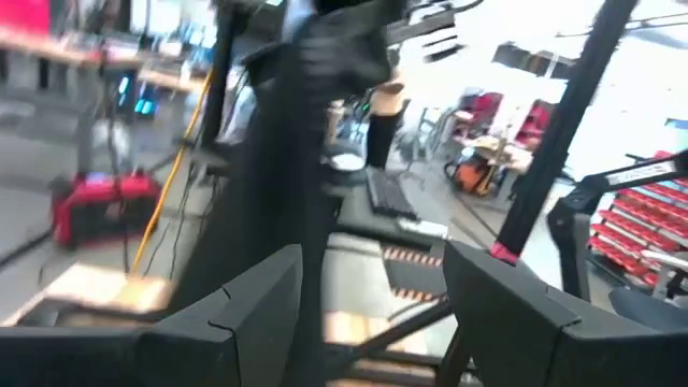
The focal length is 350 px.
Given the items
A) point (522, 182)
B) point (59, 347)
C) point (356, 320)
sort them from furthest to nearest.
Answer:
point (356, 320) > point (522, 182) > point (59, 347)

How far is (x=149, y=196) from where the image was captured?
209.4 centimetres

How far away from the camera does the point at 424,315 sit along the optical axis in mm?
608

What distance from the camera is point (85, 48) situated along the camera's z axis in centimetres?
219.4

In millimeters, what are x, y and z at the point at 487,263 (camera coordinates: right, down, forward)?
(34, 16, 85)

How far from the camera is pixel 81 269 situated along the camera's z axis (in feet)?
2.35

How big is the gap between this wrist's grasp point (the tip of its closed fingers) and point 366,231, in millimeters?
856

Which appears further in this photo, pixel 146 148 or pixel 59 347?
pixel 146 148

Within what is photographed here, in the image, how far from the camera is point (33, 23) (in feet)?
7.29

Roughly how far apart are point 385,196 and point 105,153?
2.26 meters

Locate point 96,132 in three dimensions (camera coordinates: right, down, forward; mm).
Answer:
(-1676, -430, 2305)

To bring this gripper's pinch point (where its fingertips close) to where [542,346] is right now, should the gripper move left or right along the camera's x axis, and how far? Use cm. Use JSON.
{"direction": "right", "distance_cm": 2.5}

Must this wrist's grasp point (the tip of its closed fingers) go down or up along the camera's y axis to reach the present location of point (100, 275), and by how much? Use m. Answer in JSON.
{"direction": "down", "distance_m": 0.143}

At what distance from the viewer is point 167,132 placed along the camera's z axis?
359.6 cm

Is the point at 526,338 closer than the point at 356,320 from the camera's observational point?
Yes

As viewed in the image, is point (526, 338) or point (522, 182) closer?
point (526, 338)

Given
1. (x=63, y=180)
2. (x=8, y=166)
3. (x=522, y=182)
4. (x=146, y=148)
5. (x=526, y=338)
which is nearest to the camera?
(x=526, y=338)

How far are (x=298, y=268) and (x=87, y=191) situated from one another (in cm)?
222.0

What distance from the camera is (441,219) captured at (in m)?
1.12

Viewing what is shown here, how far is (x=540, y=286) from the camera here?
73 millimetres

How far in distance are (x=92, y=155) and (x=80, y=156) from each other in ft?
0.23

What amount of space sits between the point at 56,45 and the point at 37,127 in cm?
54.7

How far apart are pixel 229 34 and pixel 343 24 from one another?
711mm

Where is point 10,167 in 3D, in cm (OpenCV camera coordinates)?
(-252.1, -22.4, 258.3)

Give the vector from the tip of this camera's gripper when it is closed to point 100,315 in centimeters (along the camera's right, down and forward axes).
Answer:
(-44.8, 19.1, 50.3)

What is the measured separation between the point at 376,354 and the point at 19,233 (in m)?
2.31

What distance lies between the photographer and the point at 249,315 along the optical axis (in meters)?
0.06
